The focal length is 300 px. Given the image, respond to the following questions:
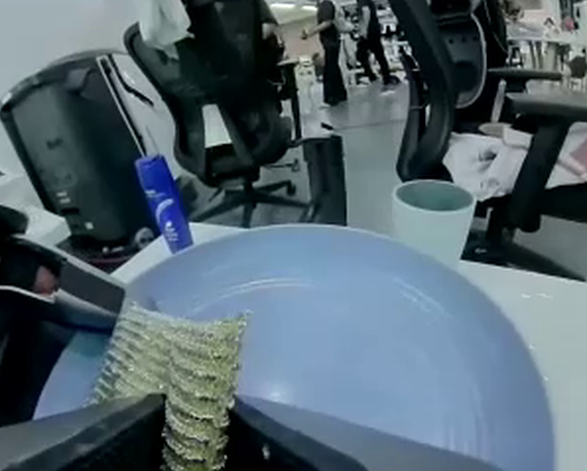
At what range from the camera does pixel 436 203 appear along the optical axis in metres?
0.333

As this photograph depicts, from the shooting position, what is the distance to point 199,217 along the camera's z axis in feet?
5.043

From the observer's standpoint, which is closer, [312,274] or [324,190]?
[312,274]

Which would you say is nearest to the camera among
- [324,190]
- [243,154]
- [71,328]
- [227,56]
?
[71,328]

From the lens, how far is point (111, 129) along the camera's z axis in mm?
1186

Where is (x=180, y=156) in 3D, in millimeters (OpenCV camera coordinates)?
(-466, -346, 1187)

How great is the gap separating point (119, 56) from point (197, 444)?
1701mm

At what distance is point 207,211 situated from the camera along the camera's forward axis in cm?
153.4

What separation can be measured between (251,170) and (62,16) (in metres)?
1.778

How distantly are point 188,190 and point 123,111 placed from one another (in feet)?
2.072

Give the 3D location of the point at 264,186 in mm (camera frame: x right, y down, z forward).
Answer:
(-145, -263, 1594)

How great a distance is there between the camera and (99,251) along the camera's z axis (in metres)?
1.339

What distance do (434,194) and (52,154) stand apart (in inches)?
59.85

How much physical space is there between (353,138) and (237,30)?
5.791 ft

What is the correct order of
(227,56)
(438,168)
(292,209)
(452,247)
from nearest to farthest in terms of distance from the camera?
(452,247), (438,168), (227,56), (292,209)

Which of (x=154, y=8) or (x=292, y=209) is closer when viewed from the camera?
(x=154, y=8)

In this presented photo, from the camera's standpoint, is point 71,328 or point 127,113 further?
point 127,113

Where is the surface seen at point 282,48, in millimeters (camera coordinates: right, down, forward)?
(-5, -763, 1144)

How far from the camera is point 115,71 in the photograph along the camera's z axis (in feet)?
3.866

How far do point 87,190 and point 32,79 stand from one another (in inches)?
22.62

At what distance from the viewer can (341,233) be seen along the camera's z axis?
9.29 inches

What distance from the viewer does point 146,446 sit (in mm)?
68

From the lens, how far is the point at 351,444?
6.7 centimetres
